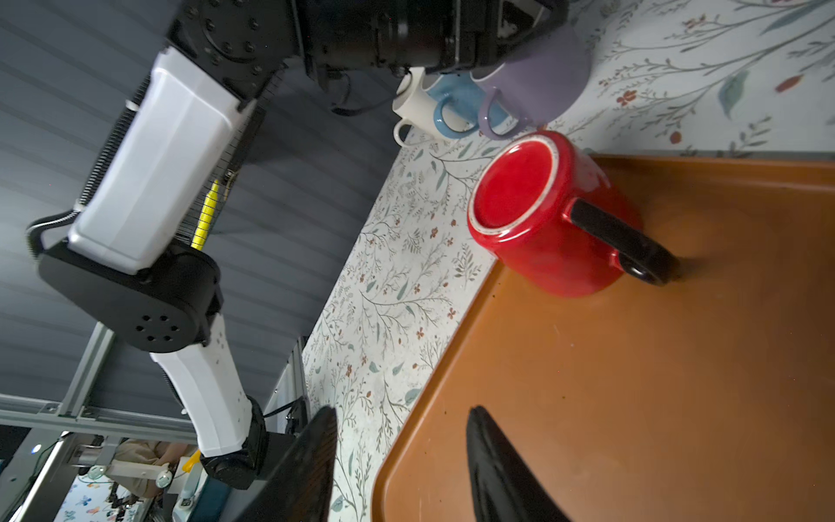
Output the position of the black handle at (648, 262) minus the position of the fingertips, along camera axes x forward, y left, z up, in inches.
(2.3, -5.1, 1.8)
